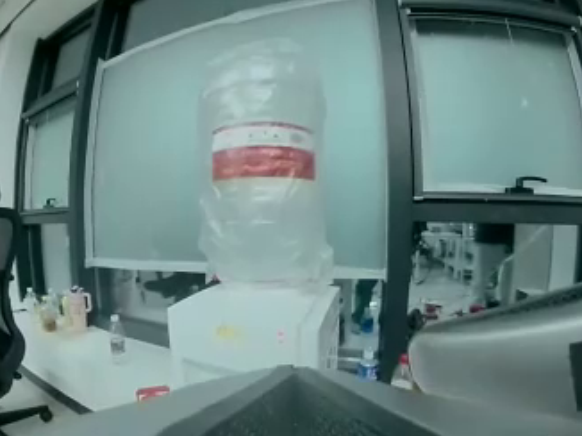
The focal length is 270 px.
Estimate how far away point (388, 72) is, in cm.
85.1
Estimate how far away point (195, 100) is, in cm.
114.4
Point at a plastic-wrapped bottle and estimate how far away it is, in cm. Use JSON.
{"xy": [261, 100], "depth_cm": 45.0}
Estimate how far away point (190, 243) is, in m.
1.19
